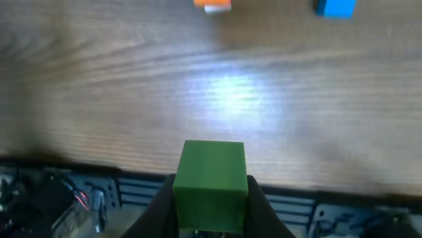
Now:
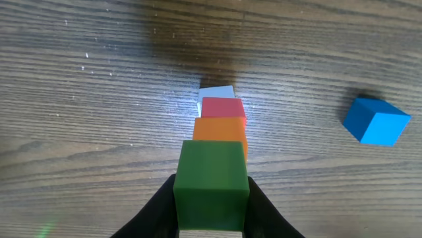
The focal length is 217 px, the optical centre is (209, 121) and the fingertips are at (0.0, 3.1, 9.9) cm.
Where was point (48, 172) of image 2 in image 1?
[96, 67]
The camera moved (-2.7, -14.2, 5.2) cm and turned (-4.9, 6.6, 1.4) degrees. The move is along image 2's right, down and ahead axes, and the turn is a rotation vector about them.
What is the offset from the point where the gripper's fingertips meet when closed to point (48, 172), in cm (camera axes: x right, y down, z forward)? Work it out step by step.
Same point in image 1: (96, 67)
Lens distortion: small
With the camera's turn undone = (96, 67) rotated by (4.9, -6.6, -1.4) degrees = (57, 45)
Disparity in y = 45 - 172 = -127 px
Pixels from centre = 45 - 121 = -76 px
Depth = (focal length * move down - pixels from centre * move ahead) / disparity = (217 * (-14.2) - (-76) * 5.2) / (-127) = (-3081.4 - (-395.2)) / (-127) = -2686.2 / (-127) = 21.2 cm
Right of the camera ~ -16.0 cm
Down from the camera ~ 5.0 cm
From the fingertips = (right, down, depth) - fingertips = (-16.0, 5.0, 21.2) - (0.0, 3.1, 9.9) = (-16.0, 1.9, 11.3) cm
Would the fingertips close on that exact spot? no
